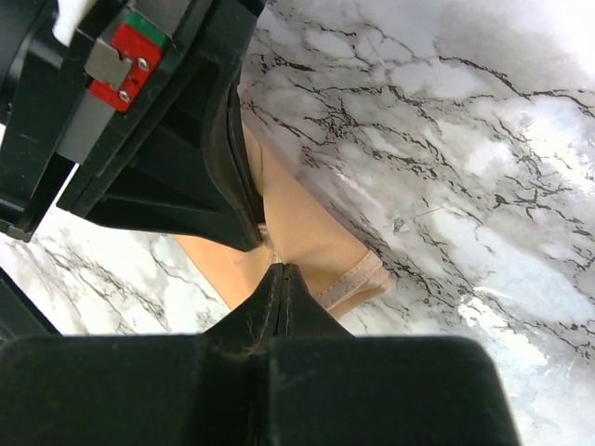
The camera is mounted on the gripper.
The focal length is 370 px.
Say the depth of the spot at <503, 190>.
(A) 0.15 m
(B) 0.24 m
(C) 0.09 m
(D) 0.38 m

A

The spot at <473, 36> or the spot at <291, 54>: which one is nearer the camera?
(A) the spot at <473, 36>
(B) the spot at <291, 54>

A

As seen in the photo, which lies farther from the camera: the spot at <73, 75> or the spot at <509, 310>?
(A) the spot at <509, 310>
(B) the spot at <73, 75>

A

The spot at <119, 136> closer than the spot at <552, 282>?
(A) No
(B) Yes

B

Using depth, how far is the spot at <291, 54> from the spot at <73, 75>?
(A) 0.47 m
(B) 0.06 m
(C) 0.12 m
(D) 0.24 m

C

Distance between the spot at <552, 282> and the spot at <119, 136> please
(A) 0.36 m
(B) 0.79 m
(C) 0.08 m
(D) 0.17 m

D

